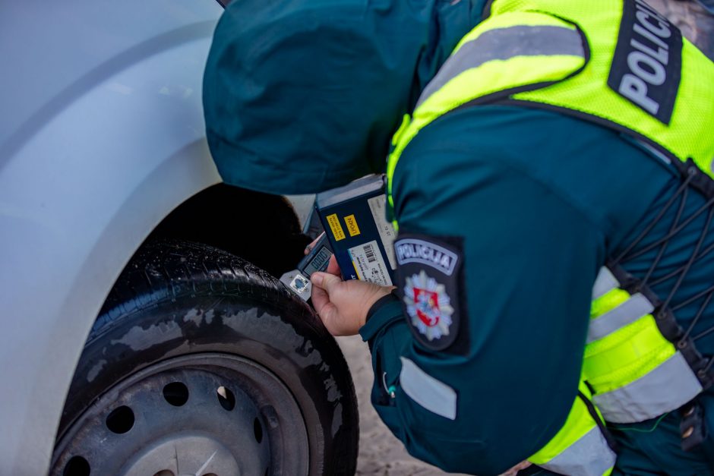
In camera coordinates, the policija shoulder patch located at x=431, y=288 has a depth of 1.46m.
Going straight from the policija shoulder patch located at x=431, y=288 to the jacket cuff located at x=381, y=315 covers 0.28m.
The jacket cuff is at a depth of 1.73m.
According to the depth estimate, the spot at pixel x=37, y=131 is 1.51m from the camera.
